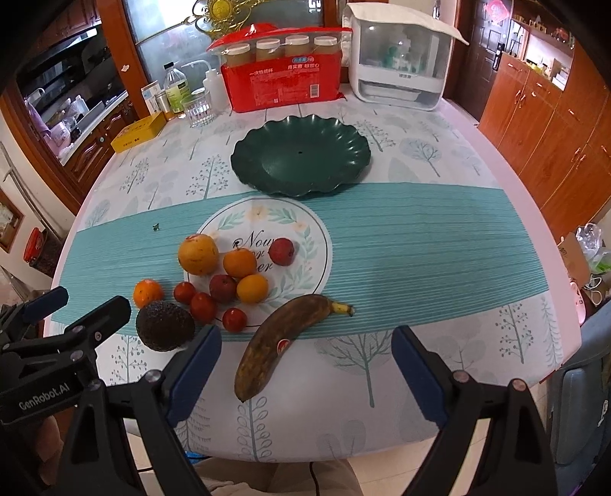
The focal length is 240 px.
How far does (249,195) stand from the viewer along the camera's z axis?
353 millimetres

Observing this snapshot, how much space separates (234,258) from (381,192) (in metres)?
0.244

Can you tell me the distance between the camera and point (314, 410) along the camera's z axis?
210 mm

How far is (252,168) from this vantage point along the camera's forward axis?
1.205 ft

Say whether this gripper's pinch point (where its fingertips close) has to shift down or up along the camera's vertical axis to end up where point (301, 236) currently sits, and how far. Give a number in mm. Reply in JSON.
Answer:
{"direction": "up", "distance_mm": 71}

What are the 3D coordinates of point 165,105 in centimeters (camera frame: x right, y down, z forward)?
(-44.8, -49.9, 51.6)

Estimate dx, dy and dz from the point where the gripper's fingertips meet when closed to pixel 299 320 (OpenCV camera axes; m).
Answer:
(-0.008, 0.022, 0.101)

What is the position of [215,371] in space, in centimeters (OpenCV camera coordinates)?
(-10.4, 12.5, 23.3)

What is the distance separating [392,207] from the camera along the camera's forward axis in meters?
0.329

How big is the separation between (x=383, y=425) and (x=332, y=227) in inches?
10.16

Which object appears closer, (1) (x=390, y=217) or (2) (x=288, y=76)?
(1) (x=390, y=217)

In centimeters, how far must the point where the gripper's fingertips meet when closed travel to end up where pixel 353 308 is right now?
13.7

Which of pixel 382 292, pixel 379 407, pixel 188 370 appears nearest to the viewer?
pixel 188 370

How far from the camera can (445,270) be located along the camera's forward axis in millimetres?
276

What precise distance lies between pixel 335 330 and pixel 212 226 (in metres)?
0.229

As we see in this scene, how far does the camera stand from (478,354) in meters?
0.219

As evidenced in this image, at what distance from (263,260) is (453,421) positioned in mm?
273

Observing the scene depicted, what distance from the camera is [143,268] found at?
0.996 ft

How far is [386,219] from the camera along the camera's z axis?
31.8 cm

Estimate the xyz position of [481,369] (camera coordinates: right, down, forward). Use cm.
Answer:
(22.1, 13.5, 20.9)

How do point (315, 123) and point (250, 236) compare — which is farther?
point (315, 123)

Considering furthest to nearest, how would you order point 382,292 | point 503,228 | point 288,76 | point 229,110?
point 229,110 → point 288,76 → point 503,228 → point 382,292

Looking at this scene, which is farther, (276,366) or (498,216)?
(498,216)

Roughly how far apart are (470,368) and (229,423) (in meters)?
0.292

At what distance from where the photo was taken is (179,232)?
1.079ft

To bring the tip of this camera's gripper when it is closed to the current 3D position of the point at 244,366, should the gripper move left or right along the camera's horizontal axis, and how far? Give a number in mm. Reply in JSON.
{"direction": "left", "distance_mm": 63}

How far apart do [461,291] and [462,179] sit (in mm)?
241
